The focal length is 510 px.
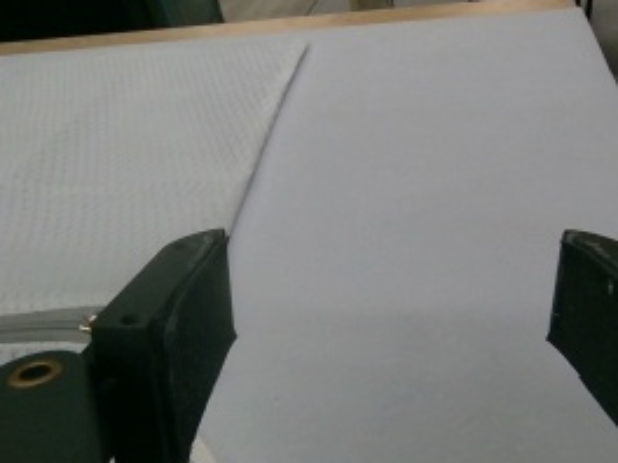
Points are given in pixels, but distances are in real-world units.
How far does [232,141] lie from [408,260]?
0.508 ft

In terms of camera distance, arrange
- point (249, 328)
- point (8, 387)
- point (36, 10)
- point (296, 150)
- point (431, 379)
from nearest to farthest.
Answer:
1. point (8, 387)
2. point (431, 379)
3. point (249, 328)
4. point (296, 150)
5. point (36, 10)

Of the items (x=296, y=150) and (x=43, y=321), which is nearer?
(x=43, y=321)

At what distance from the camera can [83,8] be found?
4.090ft

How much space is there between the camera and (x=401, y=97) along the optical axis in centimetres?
31.9

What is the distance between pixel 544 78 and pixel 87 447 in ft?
1.045

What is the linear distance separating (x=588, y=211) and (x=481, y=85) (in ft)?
0.429

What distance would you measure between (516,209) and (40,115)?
14.29 inches

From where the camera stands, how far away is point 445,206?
232 mm

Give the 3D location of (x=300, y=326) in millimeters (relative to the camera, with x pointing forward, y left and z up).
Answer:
(199, 3, -37)

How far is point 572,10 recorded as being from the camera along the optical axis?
0.363 m

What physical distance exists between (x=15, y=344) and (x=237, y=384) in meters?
0.108

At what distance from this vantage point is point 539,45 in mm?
332

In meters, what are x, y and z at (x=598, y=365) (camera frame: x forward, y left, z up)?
(0.082, -0.050, -0.023)

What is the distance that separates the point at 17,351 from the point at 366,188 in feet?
0.557

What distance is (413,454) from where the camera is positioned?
150 millimetres

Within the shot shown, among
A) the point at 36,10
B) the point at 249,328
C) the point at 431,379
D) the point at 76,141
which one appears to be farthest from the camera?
the point at 36,10

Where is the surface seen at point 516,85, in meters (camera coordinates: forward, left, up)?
(0.301, -0.127, 0.089)

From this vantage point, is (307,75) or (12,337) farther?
(307,75)

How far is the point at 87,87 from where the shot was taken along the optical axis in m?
0.441

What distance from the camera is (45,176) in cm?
33.9

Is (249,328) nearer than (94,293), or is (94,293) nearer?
(249,328)

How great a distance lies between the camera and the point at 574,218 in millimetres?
208
